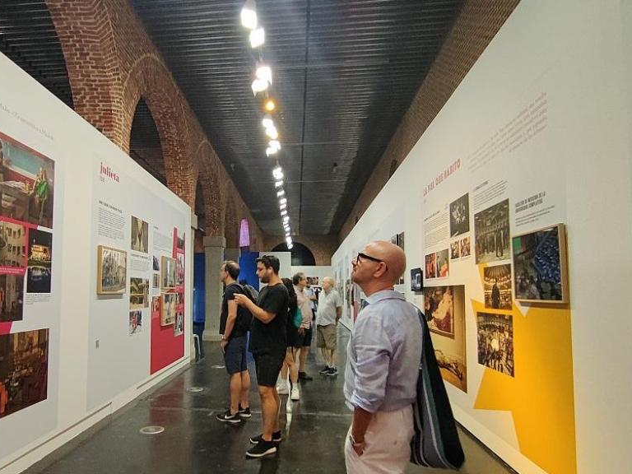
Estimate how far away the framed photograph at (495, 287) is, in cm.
347.7
